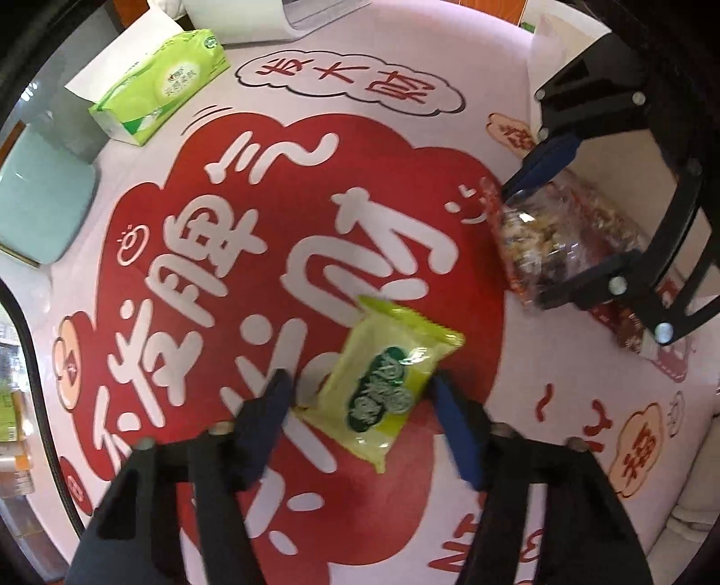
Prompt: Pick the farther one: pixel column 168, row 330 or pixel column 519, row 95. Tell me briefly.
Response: It would be pixel column 519, row 95.

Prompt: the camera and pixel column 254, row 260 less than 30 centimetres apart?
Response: yes

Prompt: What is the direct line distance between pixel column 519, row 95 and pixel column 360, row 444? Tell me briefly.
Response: 30.2 centimetres

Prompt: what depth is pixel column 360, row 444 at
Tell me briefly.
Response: Estimated at 10.5 centimetres.

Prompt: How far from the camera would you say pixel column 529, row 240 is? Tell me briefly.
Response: Its depth is about 10.5 centimetres.

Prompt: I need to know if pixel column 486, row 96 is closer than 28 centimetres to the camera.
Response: yes

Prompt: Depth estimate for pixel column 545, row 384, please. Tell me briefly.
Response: Looks like 11.9 centimetres.

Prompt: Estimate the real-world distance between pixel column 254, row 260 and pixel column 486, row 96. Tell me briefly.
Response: approx 22.5 centimetres

